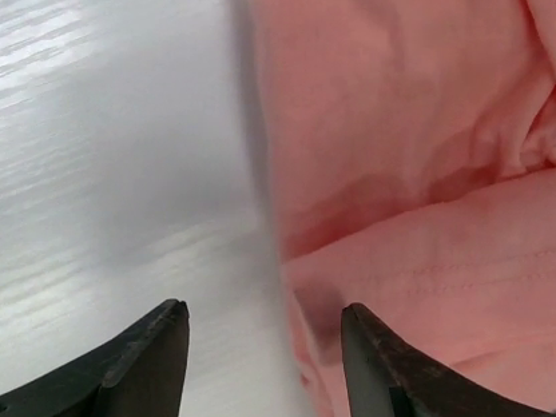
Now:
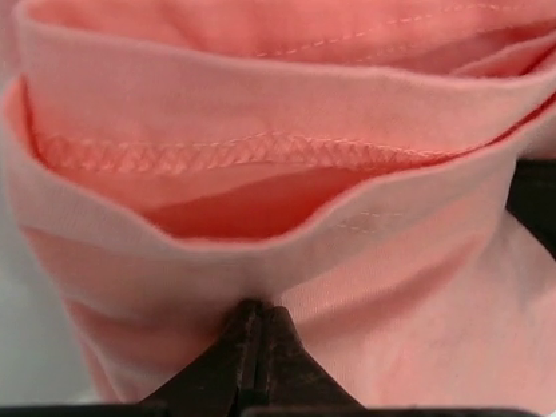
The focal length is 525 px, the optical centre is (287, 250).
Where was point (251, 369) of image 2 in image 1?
on the gripper
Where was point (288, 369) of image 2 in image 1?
on the gripper
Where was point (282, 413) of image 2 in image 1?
on the gripper
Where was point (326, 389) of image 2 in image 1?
on the gripper
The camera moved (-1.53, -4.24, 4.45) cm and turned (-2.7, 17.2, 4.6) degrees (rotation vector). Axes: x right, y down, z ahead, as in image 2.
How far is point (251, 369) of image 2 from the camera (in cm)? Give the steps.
Same point in image 1: it moves with the camera, so can't triangulate
Depth by eye ~ 9.2 cm
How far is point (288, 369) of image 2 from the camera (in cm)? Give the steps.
Same point in image 1: it moves with the camera, so can't triangulate
Depth by eye ~ 9.2 cm
